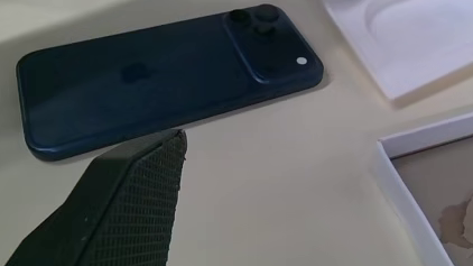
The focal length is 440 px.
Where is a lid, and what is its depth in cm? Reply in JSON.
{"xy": [423, 21], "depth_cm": 29.5}
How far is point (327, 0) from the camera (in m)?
0.299
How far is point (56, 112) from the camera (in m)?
0.224
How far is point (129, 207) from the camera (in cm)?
7.0
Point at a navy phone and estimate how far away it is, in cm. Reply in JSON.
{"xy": [99, 92], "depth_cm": 23.4}
